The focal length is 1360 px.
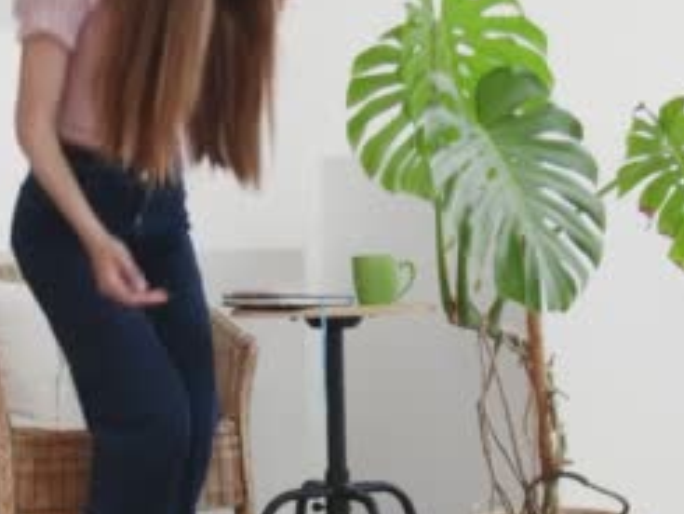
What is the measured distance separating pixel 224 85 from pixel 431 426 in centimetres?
97

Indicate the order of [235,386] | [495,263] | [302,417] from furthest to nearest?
1. [302,417]
2. [235,386]
3. [495,263]

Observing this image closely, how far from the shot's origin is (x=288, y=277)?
111 inches

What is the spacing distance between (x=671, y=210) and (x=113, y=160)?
0.87m

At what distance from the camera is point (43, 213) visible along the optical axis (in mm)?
1919

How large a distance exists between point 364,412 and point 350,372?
102 mm

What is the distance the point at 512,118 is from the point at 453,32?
261mm

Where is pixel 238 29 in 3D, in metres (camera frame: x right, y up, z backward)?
(-0.16, 0.34, -2.04)

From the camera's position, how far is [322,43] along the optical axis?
381 cm

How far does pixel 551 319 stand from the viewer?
93.9 inches

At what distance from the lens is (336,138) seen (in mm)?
3827

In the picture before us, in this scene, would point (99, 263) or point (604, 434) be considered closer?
point (99, 263)

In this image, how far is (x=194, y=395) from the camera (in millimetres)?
2067

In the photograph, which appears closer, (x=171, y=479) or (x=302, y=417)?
(x=171, y=479)

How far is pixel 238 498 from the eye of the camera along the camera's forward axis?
2326mm

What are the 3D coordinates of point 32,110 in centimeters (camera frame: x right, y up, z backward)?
(-42, 20, -182)

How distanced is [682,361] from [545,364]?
43 centimetres

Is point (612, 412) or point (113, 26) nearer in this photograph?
point (113, 26)

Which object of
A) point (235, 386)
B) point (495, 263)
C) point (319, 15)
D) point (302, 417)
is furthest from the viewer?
point (319, 15)

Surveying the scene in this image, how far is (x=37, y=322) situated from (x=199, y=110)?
0.70m

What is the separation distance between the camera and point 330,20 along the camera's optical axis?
3.83 metres

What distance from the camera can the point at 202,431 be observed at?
2.07 metres

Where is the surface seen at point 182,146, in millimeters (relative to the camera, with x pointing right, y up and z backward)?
(-240, 166, -2040)
